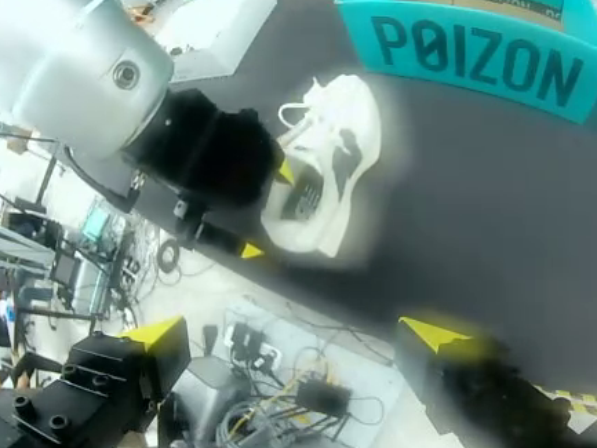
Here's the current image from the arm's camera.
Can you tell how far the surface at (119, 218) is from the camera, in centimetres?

approx. 182.3 cm

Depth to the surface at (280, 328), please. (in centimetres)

approx. 109.7 cm

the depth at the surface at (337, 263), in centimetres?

approx. 39.9 cm

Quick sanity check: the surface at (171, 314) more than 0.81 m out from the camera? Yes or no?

yes

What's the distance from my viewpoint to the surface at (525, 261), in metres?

approx. 0.287 m

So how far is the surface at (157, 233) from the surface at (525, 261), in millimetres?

approx. 1850 mm

